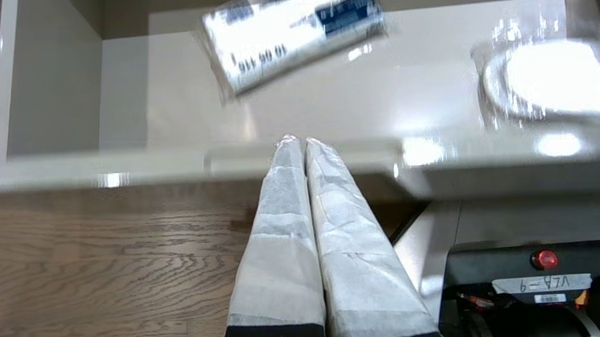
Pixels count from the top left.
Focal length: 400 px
(1) Pick the farther one: the point at <440, 131> or the point at <41, 317>.
Solution: point at <41, 317>
(2) Distance between the point at <220, 45> and the point at <41, 317> please
I need it in inches.
Solution: 29.1
(3) what depth is the point at <36, 20> at
I need it in inches.
Solution: 14.3
(4) Determine whether the point at <496, 89> is located at a distance greater than 10 inches from the camera. (yes/no)
Solution: Yes
